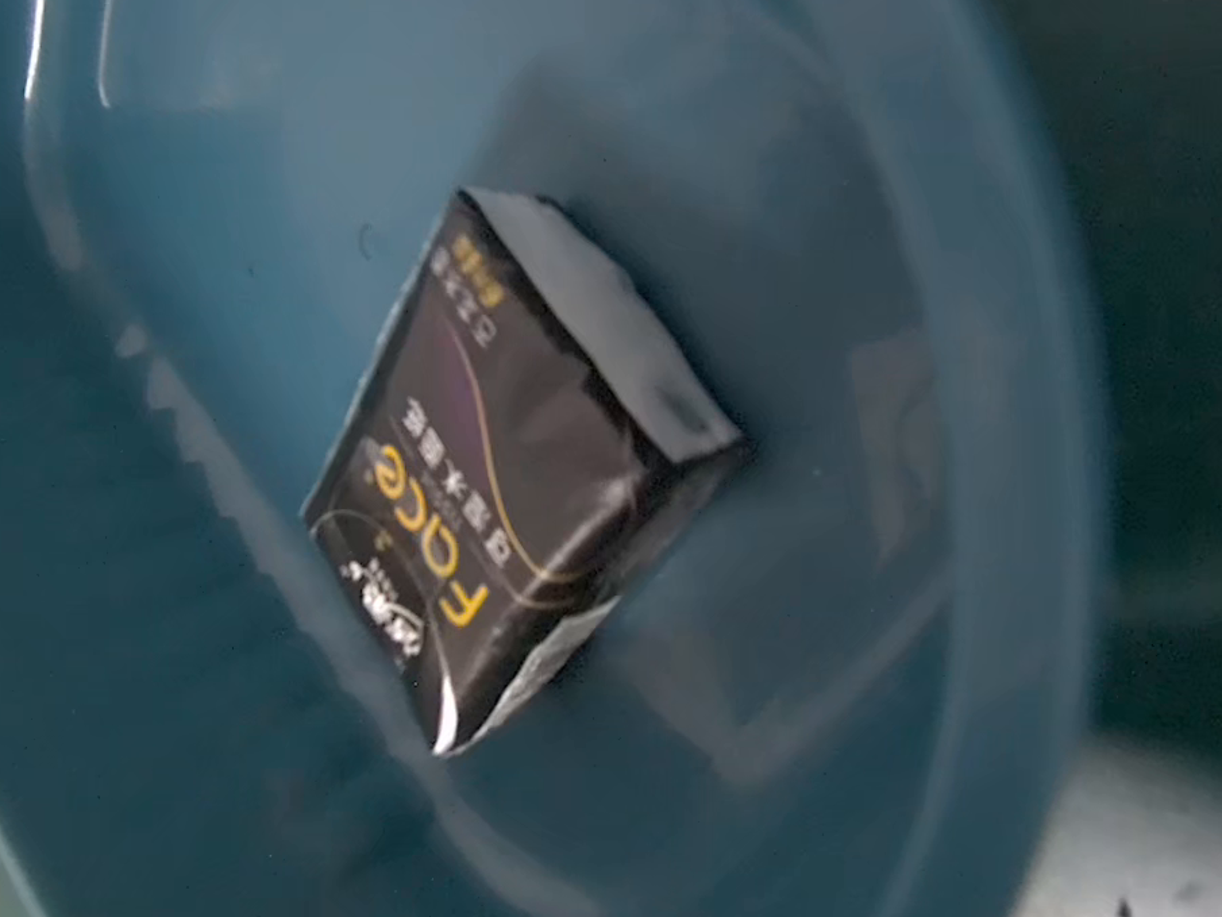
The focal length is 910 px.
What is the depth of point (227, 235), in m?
0.172
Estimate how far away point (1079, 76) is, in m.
0.091
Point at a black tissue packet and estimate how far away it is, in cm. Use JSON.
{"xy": [535, 449], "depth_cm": 10.8}
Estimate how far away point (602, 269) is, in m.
0.118
